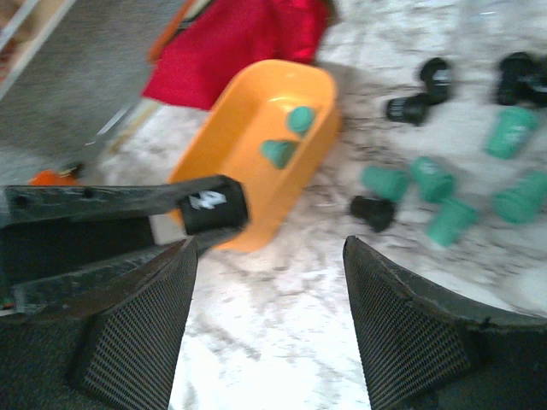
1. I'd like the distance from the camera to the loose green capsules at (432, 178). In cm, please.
31.5 centimetres
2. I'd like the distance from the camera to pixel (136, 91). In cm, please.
68.7 centimetres
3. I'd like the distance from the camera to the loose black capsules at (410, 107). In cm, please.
35.7 centimetres
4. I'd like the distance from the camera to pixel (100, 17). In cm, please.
61.5 centimetres
